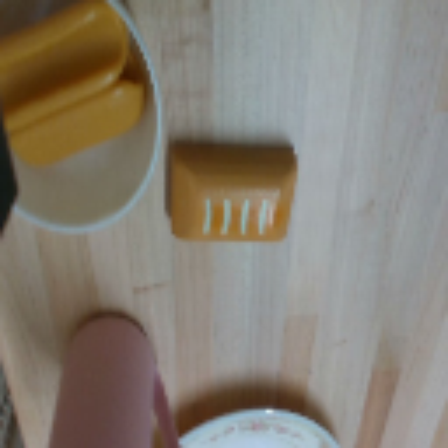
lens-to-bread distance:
0.31 m
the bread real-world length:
0.09 m
